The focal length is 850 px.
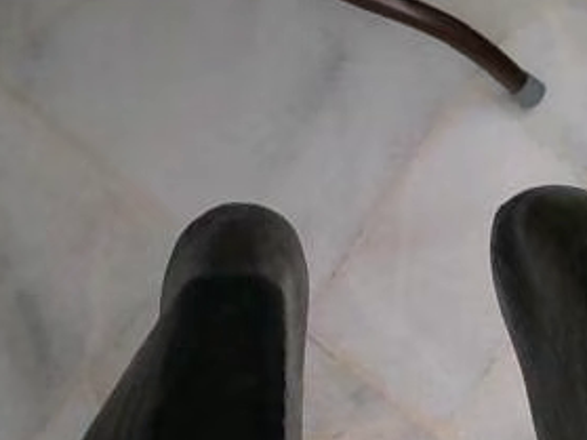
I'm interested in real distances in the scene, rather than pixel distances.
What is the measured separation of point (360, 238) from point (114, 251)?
0.687 ft

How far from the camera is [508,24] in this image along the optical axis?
2.563 feet

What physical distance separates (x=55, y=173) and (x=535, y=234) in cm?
69.8

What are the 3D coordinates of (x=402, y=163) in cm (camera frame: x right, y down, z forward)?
(9.5, -4.8, 73.3)

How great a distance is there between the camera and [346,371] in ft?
2.228

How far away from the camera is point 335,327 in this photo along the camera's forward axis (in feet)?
2.267

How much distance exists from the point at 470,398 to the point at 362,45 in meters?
0.330

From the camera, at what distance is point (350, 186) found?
72.8 centimetres

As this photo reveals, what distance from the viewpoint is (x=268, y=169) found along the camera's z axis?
73.7 cm

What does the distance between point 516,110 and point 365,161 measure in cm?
14.4

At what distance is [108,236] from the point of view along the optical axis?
72.3 cm

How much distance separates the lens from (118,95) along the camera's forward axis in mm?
766

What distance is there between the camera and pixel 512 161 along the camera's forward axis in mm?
731

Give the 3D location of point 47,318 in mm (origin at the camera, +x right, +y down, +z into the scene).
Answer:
(-205, 84, 704)

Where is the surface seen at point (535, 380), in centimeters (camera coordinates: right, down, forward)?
(2.5, 1.7, 8.6)

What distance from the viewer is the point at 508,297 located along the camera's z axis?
0.313ft
